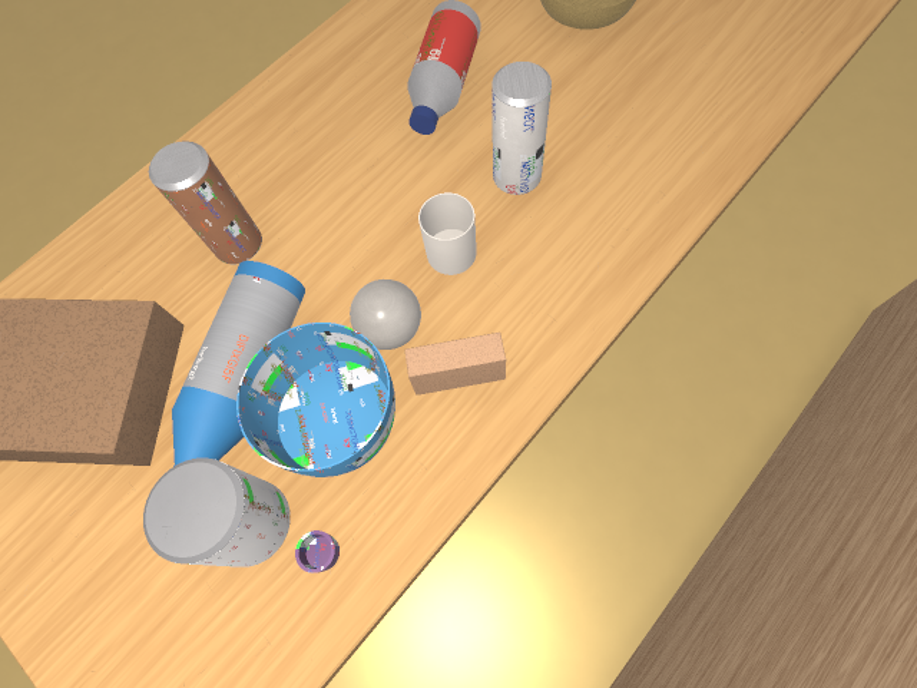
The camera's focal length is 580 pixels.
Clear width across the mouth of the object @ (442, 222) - 5 centimeters
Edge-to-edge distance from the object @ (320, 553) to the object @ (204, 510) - 2 centimeters
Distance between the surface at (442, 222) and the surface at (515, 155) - 10 centimeters
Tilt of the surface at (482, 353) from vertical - 90 degrees
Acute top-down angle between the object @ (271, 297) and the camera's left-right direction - 75 degrees
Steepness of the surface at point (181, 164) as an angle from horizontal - 0 degrees
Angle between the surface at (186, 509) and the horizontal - 0 degrees
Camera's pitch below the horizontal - 68 degrees
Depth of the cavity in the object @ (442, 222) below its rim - 6 centimeters
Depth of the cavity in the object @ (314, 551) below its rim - 2 centimeters
